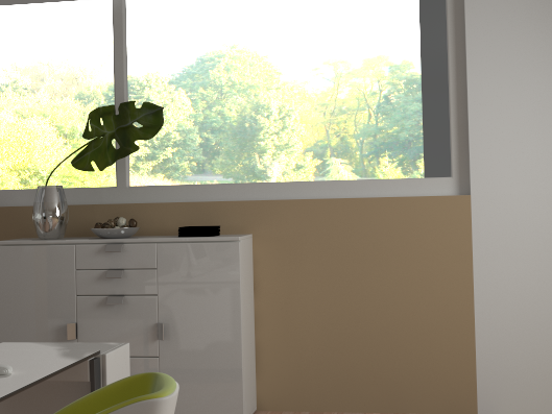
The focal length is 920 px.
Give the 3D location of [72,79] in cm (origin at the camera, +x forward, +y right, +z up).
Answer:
(602, -134, 84)

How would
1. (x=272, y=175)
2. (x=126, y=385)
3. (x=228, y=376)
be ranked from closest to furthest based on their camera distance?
1. (x=126, y=385)
2. (x=228, y=376)
3. (x=272, y=175)

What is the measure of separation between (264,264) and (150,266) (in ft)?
2.37

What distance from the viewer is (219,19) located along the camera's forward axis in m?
5.85

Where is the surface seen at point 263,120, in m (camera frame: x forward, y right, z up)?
(5.81, -0.08, 0.55)

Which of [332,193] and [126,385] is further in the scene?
[332,193]

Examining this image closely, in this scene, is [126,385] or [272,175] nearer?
[126,385]

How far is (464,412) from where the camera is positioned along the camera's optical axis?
18.1ft

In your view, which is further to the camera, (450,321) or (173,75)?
(173,75)

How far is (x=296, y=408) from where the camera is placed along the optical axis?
569cm

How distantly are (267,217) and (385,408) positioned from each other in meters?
1.36

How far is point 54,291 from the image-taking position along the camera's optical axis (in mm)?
5553

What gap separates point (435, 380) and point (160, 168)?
2168mm

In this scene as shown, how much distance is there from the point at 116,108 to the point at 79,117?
0.26 meters

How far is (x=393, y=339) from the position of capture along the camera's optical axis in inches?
220

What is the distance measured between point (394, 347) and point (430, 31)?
194 centimetres

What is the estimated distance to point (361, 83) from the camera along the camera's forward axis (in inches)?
224

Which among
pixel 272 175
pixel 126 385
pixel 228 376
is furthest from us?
pixel 272 175

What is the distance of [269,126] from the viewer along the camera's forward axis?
19.0 ft

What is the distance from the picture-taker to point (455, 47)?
558 cm

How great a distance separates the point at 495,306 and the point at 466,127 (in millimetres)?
1081

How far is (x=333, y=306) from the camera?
5645mm

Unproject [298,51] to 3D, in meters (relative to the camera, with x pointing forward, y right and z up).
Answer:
(5.76, 0.14, 0.98)
